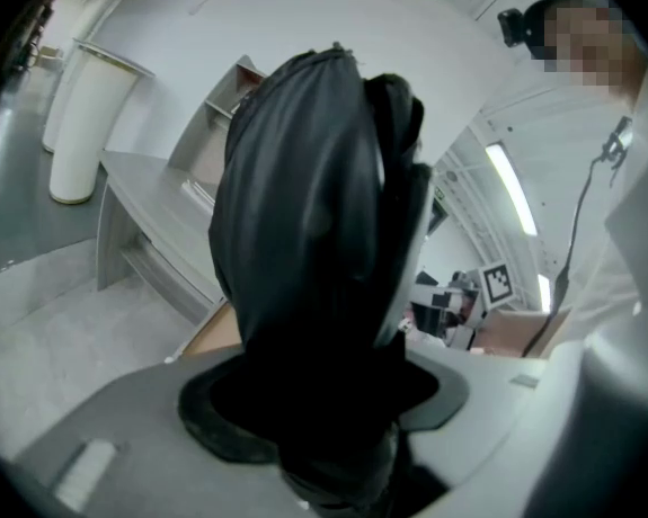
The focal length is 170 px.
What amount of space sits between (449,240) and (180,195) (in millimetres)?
4752

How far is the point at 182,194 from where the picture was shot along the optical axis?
51.1cm

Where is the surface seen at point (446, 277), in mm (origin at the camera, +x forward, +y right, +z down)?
(3844, 3159, 485)

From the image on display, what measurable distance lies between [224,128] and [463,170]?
2.943m

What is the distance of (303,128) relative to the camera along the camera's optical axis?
0.206 ft

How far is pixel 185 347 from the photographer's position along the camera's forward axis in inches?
12.38

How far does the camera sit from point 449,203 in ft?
9.994

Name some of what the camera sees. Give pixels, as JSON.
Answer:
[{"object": "umbrella", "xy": [313, 251]}]

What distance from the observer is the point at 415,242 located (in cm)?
6.7

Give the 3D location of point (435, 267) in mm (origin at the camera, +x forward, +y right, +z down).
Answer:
(3806, 2766, 215)

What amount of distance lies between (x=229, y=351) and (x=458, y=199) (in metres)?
4.316

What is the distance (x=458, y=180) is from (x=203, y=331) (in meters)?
3.392

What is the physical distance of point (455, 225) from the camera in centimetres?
349.2

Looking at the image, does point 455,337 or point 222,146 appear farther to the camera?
point 222,146

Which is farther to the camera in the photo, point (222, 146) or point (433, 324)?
point (222, 146)

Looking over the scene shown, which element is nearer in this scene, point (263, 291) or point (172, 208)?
point (263, 291)

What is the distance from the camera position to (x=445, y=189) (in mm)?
2944

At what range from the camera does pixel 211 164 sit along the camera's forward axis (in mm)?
683
